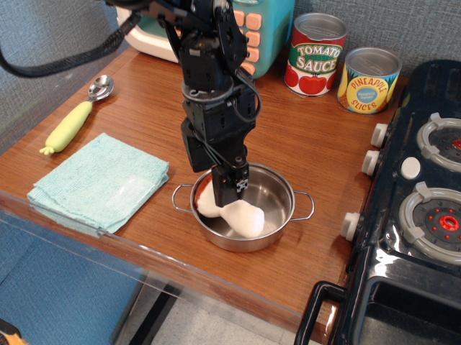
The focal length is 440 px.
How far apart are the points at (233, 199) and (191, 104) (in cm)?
9.4
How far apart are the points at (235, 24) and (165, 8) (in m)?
0.07
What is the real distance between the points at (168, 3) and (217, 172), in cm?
14.6
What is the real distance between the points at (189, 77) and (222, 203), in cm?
11.5
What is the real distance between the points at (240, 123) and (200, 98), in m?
0.05
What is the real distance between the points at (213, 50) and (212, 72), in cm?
1.6
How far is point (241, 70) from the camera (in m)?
0.35
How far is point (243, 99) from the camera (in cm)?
34.4
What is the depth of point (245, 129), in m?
0.36
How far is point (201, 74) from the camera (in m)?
0.32
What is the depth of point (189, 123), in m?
0.40
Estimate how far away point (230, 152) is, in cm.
34.3
